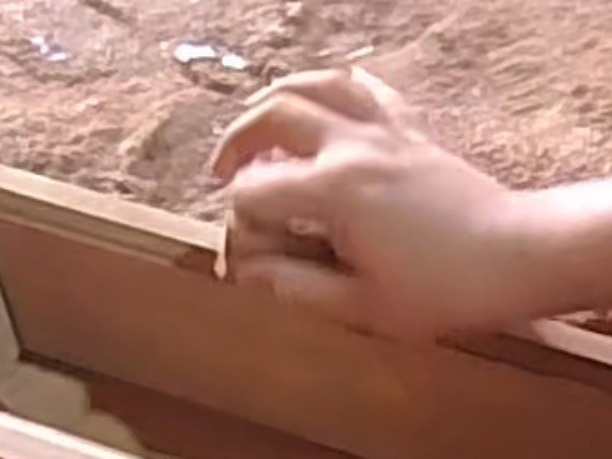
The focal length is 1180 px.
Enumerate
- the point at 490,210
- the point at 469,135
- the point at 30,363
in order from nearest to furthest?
the point at 490,210 → the point at 30,363 → the point at 469,135

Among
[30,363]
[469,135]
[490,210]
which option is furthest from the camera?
[469,135]

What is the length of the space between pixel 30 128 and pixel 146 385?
0.44m

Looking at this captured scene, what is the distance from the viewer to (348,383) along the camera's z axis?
21.72 inches

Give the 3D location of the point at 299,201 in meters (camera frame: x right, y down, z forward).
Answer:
(-0.002, -0.011, 0.475)

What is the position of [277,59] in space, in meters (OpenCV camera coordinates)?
(-0.024, -0.147, 1.049)

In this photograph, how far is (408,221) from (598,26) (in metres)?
0.69

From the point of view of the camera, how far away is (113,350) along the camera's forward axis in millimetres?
605

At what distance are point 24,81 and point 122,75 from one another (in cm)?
8.5

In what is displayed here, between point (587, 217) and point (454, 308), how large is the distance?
0.06 meters

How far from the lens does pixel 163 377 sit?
608 mm

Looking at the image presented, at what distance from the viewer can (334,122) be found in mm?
495

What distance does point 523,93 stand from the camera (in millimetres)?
1026

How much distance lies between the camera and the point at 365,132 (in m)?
0.49

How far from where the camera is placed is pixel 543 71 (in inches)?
41.19

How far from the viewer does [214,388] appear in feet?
1.96

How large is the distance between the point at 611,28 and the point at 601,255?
684 mm

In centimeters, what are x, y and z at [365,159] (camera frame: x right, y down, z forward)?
(2.4, -2.8, 47.8)

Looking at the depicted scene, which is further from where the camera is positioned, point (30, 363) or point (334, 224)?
point (30, 363)

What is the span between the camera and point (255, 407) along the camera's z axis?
593mm

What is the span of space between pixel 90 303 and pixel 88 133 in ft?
1.40

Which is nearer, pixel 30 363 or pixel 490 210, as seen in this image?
pixel 490 210
